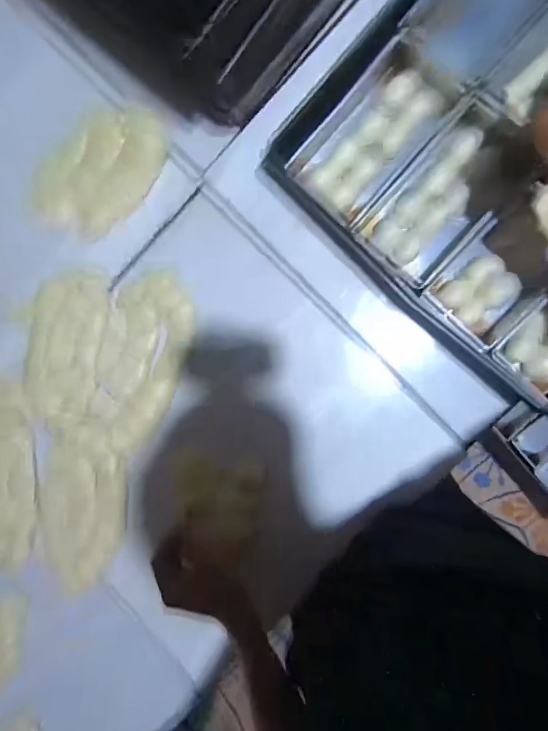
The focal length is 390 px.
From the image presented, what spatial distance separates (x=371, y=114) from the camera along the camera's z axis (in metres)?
0.488

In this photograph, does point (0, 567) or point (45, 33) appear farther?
point (0, 567)

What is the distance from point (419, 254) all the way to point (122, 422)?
1.489 ft

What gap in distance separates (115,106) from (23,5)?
6.77 inches

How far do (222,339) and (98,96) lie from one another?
1.217ft

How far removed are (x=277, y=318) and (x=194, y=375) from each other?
0.142 m

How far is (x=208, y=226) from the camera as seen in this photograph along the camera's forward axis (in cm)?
54.5

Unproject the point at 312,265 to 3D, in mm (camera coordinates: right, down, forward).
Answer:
(54, -137, 543)

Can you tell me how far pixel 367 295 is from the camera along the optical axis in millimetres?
551

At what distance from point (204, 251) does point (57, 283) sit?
0.210m

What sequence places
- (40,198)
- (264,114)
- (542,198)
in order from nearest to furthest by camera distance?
(542,198)
(264,114)
(40,198)

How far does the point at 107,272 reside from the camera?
54.7 centimetres

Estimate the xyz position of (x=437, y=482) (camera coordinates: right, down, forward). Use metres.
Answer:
(0.219, 0.157, 0.528)

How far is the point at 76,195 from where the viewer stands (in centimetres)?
55.0

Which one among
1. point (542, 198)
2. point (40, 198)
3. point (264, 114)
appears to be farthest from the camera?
point (40, 198)

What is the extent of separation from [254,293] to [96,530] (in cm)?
40.1

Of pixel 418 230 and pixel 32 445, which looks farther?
pixel 32 445

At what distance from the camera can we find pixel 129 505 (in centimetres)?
55.9

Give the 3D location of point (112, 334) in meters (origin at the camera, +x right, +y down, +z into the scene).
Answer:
(-0.226, -0.044, 0.555)

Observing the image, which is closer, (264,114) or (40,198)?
(264,114)

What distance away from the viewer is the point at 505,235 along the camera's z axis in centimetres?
48.9

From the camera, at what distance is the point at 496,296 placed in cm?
47.8

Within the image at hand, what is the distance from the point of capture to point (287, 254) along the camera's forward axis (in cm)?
54.3
